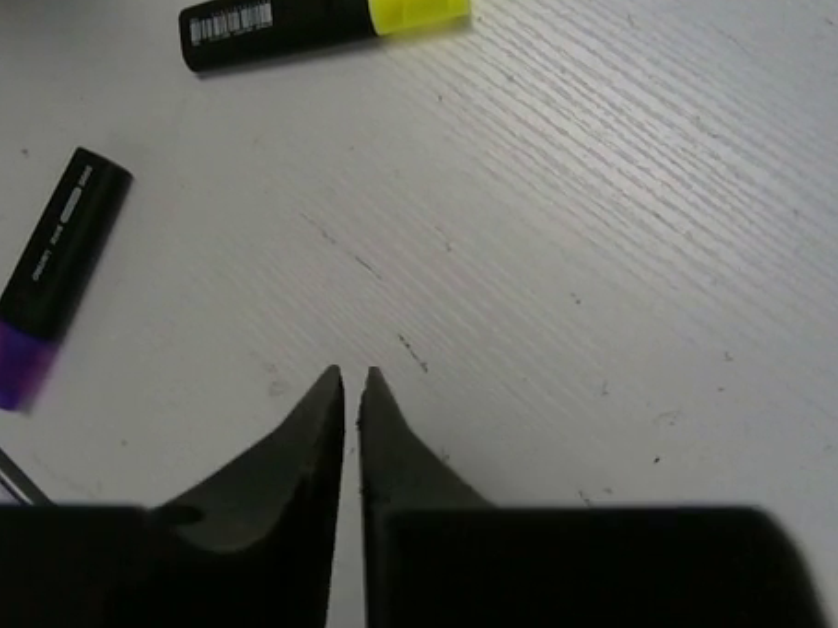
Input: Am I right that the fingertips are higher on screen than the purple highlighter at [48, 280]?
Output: No.
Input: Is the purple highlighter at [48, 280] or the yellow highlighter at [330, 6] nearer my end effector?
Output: The yellow highlighter.
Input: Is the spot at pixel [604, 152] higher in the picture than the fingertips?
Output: Yes.
